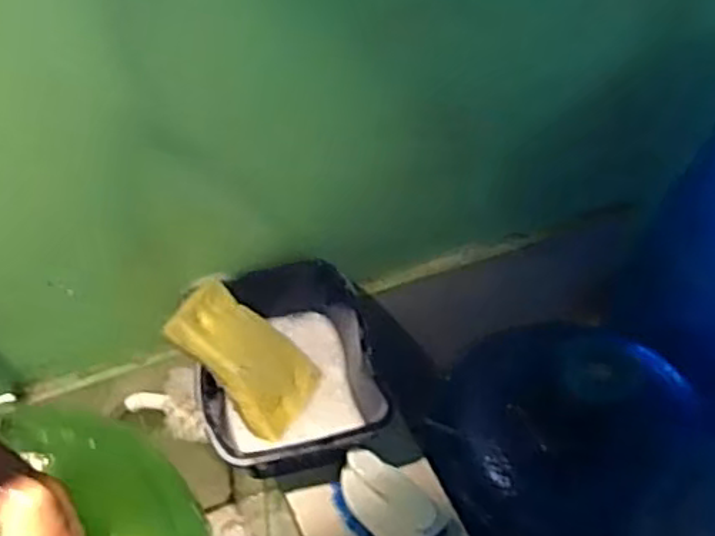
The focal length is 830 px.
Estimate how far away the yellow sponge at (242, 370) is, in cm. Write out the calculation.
Edges: (188, 293), (301, 416)
Actual size ~ 15.3 cm
Size in pixels = sqrt((301 - 188)**2 + (416 - 293)**2) = 167 px
Depth = focal length * actual size / size in pixels = 830 * 15.3 / 167 = 76.0 cm
